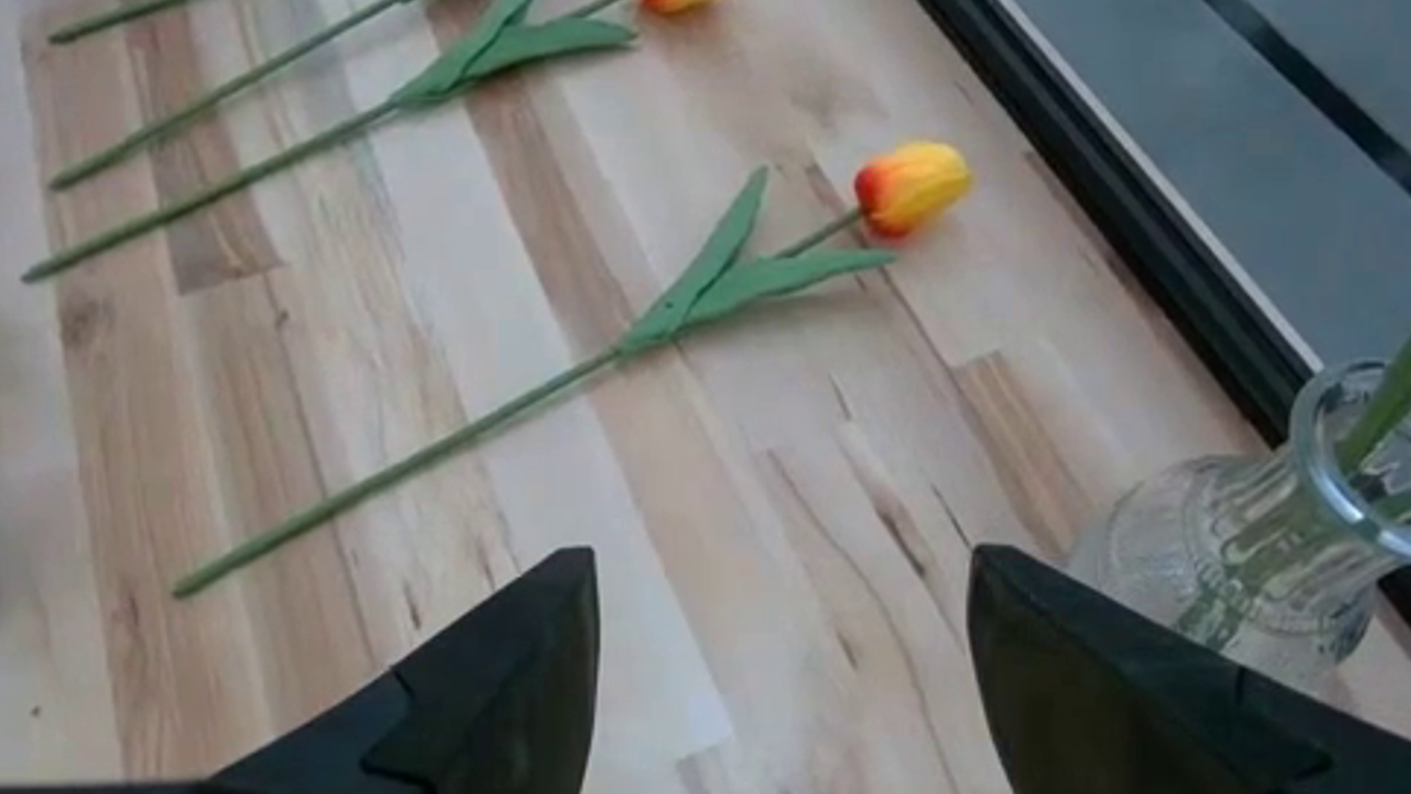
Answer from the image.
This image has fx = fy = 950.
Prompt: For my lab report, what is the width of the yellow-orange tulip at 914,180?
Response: 3.0 cm

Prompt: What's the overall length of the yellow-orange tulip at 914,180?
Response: 4.4 cm

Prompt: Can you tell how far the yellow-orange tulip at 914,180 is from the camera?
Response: 37.0 cm

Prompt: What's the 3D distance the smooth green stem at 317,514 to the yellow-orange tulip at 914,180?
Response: 25.3 cm

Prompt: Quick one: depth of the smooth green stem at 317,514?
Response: 32.3 cm

